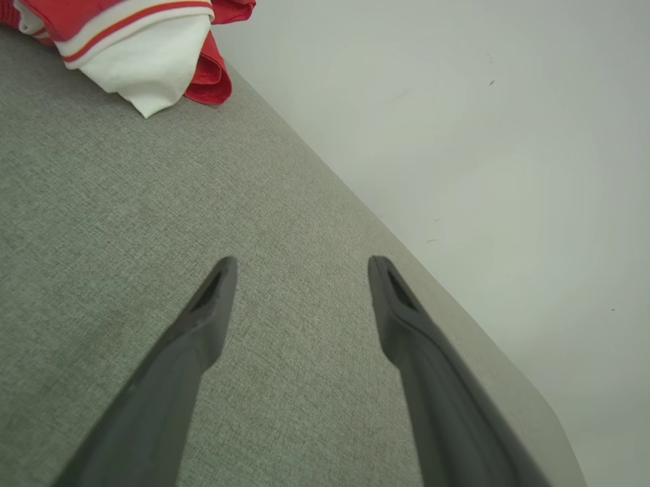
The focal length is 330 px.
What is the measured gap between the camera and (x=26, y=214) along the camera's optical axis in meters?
0.130

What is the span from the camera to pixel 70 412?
0.371ft

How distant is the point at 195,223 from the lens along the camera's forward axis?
191 millimetres

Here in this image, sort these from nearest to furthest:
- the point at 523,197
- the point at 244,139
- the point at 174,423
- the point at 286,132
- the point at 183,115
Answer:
the point at 174,423 → the point at 183,115 → the point at 244,139 → the point at 286,132 → the point at 523,197

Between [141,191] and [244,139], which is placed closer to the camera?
[141,191]

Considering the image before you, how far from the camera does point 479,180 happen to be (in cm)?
59.1

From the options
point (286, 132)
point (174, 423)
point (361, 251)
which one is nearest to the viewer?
point (174, 423)

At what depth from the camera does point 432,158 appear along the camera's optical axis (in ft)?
1.896

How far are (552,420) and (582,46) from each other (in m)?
0.560

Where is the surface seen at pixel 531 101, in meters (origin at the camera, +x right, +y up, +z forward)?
(0.316, 0.219, 0.519)

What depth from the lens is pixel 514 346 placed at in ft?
2.546

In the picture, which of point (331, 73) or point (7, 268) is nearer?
point (7, 268)

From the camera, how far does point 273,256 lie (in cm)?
22.5

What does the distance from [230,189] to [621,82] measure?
606mm

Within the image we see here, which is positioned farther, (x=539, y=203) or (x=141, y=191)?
(x=539, y=203)

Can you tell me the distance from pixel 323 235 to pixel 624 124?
553 mm

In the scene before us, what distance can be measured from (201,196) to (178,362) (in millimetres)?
155

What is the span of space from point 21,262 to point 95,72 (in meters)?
0.106

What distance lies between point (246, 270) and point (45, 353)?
107 mm

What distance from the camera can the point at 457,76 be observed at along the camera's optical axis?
51.0cm

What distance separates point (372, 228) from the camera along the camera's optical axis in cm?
40.2

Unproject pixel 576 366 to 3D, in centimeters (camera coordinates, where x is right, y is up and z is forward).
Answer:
(57.0, -28.1, 78.5)

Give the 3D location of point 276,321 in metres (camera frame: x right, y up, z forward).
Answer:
(-0.029, -0.047, 0.199)
